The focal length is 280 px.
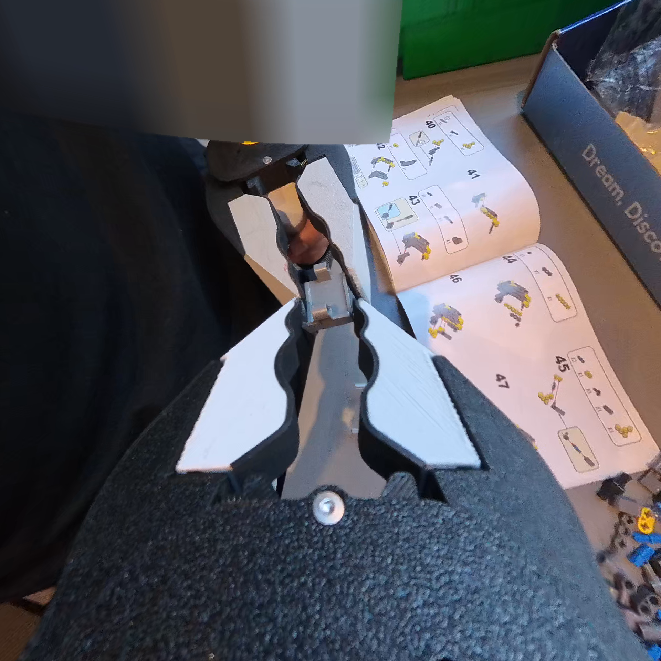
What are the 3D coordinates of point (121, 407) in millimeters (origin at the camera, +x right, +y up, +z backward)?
(-129, -48, -171)

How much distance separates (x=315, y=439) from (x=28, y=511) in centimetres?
17.3

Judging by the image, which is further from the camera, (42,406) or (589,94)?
(589,94)

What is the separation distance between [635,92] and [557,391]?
0.224 meters

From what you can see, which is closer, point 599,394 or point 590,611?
point 590,611

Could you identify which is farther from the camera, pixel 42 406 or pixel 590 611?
pixel 42 406

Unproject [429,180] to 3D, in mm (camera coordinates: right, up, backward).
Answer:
(91, 138, -254)

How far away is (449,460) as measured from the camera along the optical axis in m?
0.064

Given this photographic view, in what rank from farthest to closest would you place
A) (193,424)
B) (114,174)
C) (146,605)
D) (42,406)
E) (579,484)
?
1. (579,484)
2. (114,174)
3. (42,406)
4. (193,424)
5. (146,605)

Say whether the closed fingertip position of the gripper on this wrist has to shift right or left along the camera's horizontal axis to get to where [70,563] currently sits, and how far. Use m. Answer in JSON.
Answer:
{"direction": "left", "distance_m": 0.045}

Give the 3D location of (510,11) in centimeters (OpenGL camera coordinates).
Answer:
(16.0, 28.5, -24.8)

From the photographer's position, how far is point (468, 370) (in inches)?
8.83

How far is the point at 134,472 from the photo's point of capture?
0.061m

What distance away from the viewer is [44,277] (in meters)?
0.139

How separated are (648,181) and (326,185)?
0.706 ft

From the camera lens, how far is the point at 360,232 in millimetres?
162

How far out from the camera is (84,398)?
0.153m

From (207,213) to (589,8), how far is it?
1.271ft

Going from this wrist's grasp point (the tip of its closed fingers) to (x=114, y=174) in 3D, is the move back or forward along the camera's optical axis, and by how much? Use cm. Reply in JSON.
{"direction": "forward", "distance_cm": 2.1}

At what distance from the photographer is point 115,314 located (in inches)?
6.67

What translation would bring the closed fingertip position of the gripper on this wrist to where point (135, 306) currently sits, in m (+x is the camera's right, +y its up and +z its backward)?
(-0.127, 0.001, -0.028)

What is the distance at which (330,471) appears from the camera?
23.4 centimetres

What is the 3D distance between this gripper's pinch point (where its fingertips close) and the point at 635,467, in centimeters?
24.1

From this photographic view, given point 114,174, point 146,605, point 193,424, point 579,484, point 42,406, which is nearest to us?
point 146,605

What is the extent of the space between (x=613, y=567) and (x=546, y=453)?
71 mm

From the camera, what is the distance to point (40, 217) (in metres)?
0.139

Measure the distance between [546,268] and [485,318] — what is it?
6.2 cm
